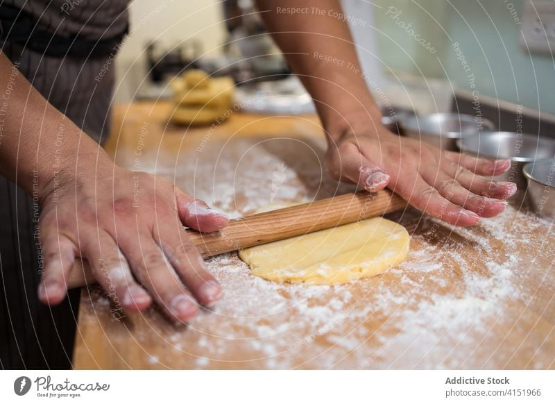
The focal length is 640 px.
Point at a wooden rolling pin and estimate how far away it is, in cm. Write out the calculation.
Location: (279, 225)
Edges: (71, 275), (401, 198)
Span in pixels = sqrt((401 - 71)^2 + (275 - 198)^2) = 339 px
Actual span ≈ 33.2 cm
Distance = focal length * actual span / span in pixels = 640 * 33.2 / 339 = 62.7 cm
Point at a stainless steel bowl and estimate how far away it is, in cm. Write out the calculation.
Location: (444, 128)
Edges: (402, 128), (494, 128)
Span in pixels = 494 - 402 = 92 px
Actual span ≈ 12.8 cm
Distance = focal length * actual span / span in pixels = 640 * 12.8 / 92 = 89.0 cm
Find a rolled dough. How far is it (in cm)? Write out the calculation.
Location: (331, 253)
Edges: (250, 266), (408, 242)
Span in pixels = sqrt((408 - 250)^2 + (266 - 242)^2) = 160 px
Actual span ≈ 15.1 cm
Distance = focal length * actual span / span in pixels = 640 * 15.1 / 160 = 60.4 cm
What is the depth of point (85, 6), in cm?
76.8
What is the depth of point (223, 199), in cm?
75.9
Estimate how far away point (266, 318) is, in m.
0.543
